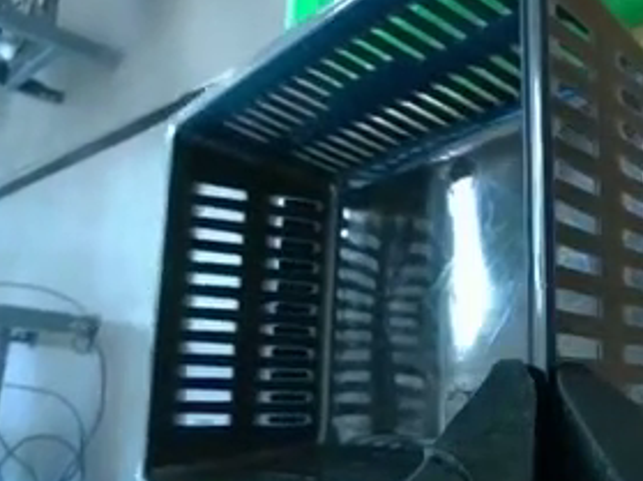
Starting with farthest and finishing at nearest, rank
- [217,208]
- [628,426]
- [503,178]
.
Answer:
[217,208], [503,178], [628,426]

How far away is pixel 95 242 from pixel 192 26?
2.826 ft

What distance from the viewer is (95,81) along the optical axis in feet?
11.04

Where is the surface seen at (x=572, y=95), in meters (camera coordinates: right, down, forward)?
(0.043, -0.025, 0.124)

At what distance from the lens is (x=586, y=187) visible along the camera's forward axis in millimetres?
123

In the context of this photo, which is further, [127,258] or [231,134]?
[127,258]

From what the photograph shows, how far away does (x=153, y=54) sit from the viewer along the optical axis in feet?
9.80

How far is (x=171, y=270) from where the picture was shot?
9.19 inches

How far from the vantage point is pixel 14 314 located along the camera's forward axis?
2908mm

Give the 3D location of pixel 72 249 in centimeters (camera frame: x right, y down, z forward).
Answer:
(-91.5, 3.9, 309.7)

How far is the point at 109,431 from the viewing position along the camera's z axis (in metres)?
2.56

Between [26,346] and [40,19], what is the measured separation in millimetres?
1313

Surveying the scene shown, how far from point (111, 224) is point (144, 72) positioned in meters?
0.59

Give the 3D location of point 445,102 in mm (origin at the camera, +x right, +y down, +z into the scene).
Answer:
(34, -37, 201)

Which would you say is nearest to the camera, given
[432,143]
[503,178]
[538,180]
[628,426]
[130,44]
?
[628,426]

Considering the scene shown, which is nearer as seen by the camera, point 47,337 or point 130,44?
point 47,337

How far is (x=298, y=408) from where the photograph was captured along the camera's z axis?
0.24 m

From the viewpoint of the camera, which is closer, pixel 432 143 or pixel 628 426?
pixel 628 426

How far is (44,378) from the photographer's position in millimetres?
2995

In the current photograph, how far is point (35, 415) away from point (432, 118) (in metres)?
3.02

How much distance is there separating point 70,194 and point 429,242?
3.19 m

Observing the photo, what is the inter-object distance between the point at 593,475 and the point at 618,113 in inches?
3.42

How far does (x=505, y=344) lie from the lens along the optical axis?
7.28 inches
